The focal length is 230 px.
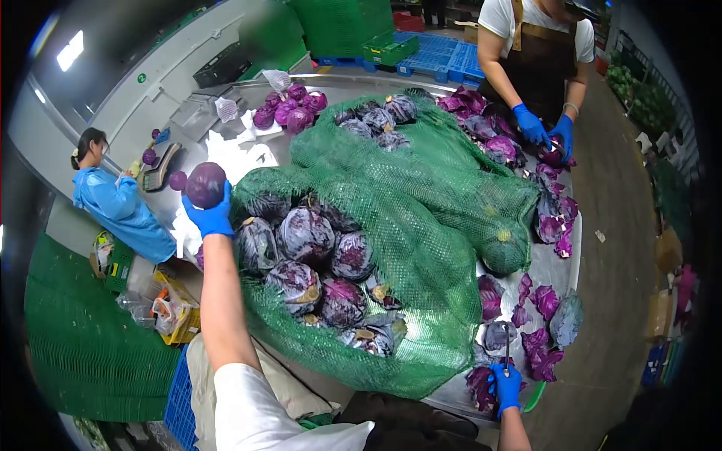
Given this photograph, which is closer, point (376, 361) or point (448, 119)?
point (376, 361)

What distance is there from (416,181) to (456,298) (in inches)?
11.54

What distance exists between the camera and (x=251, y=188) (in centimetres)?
52.1

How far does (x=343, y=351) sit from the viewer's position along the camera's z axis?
0.385 m

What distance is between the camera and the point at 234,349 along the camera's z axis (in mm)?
262

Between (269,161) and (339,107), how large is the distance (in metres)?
0.362

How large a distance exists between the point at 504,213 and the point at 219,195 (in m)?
0.675

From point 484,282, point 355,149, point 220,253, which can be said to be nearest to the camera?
point 220,253

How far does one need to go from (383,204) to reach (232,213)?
38.0 cm

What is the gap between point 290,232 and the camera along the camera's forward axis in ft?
1.477

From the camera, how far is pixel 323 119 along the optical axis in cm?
74.7

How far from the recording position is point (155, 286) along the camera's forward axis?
1.531 m

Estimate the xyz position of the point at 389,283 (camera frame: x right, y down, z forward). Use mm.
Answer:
(76, 131, 467)

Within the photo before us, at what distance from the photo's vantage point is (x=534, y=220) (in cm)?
51.5

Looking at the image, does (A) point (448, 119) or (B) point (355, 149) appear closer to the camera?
(B) point (355, 149)

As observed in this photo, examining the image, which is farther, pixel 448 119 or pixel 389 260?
pixel 448 119

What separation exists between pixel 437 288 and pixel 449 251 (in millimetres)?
85

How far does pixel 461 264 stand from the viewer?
0.457 meters

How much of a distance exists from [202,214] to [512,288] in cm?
77.8

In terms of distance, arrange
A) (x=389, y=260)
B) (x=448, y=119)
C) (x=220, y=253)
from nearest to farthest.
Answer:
(x=220, y=253), (x=389, y=260), (x=448, y=119)

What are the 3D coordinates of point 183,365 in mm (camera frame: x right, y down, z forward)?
(-1333, 1145, 1177)

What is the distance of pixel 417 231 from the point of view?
47.4 centimetres

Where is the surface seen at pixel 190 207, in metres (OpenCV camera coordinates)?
(-0.341, -0.026, 0.399)
